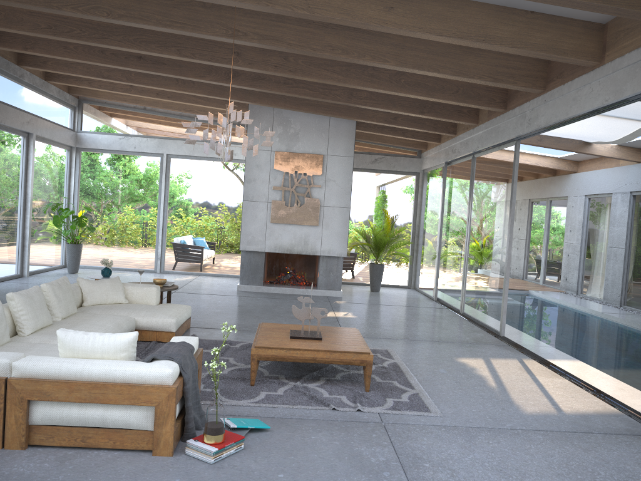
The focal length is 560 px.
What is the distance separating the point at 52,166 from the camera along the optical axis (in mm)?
11509

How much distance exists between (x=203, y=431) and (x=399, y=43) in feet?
15.6

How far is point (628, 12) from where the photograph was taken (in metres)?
4.17

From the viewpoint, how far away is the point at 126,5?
621 cm

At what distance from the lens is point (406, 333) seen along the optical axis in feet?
24.7

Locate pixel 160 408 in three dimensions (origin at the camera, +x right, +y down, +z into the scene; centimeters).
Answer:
(-95, 99, 328)

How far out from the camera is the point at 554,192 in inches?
600

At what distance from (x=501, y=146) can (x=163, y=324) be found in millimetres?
5415

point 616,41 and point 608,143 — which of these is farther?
point 608,143

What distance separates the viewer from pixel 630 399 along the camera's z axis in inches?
202

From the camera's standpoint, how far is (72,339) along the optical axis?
345 centimetres

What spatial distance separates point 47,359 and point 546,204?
1495cm

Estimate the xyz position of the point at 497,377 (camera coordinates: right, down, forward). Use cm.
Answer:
(178, 138, 559)

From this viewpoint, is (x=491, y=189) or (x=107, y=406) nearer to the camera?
(x=107, y=406)

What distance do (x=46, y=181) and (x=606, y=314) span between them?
1139 centimetres

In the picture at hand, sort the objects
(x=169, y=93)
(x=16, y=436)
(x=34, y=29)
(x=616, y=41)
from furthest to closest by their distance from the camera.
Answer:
(x=169, y=93) > (x=34, y=29) > (x=616, y=41) > (x=16, y=436)

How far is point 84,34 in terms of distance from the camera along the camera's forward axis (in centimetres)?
734

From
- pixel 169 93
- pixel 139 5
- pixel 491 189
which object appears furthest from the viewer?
pixel 169 93

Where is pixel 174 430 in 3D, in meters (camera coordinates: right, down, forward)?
(-0.87, 1.13, 3.30)

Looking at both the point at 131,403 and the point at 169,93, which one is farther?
the point at 169,93

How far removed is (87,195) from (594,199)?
1185 cm

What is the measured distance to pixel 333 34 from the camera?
6341mm

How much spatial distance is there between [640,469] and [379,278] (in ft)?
27.0
